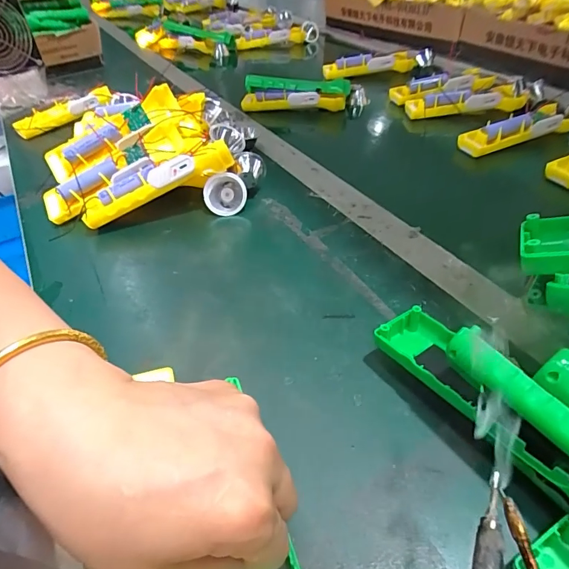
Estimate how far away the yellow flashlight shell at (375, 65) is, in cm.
77.1
